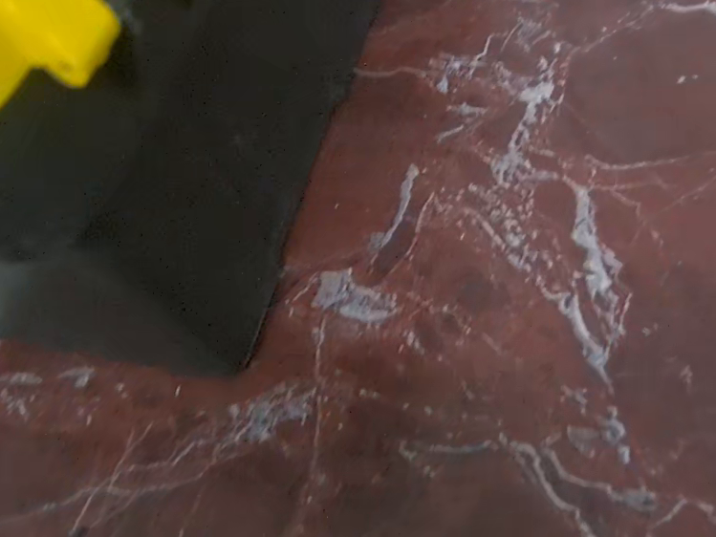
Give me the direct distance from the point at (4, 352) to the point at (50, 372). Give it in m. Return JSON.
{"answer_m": 0.025}
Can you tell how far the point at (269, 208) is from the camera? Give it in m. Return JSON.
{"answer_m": 0.218}
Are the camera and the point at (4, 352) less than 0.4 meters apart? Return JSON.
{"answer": true}
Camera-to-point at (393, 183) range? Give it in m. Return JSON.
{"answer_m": 0.248}
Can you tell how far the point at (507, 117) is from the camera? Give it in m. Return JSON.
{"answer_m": 0.249}
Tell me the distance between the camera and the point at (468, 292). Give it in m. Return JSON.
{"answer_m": 0.217}
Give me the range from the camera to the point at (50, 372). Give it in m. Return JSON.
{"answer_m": 0.249}
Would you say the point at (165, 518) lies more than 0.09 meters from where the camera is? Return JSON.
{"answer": true}
